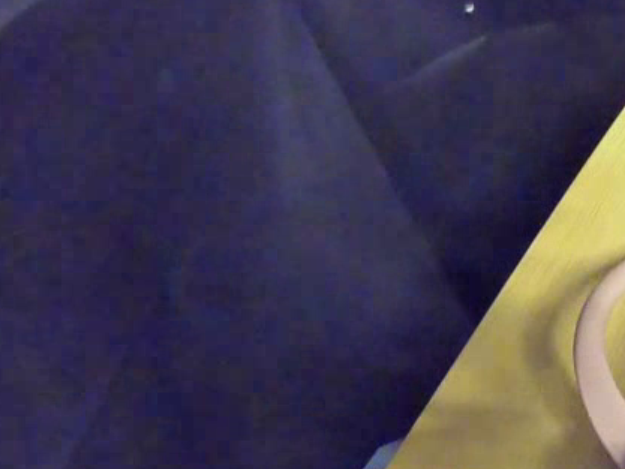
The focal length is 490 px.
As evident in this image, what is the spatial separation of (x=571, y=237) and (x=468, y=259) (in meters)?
0.143

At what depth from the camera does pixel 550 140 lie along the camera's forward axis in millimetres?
405

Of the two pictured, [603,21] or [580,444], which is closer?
[580,444]

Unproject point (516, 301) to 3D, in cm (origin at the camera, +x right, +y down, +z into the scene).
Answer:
(11.8, 4.5, 25.9)

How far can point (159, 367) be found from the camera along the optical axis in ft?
1.037

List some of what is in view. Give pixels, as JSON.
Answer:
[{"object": "suitcase handle", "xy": [610, 351]}]

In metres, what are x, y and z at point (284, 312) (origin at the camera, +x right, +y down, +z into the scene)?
(-0.023, 0.061, 0.346)

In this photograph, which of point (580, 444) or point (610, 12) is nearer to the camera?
point (580, 444)

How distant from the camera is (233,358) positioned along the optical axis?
338mm

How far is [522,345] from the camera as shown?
24.2 cm

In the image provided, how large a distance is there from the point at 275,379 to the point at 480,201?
0.246 meters

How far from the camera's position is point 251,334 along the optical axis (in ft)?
1.114

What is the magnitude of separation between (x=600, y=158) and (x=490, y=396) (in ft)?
0.681

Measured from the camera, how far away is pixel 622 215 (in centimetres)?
25.8

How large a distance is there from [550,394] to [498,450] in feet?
0.149

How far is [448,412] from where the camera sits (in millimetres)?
241

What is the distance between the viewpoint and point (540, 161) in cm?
40.1
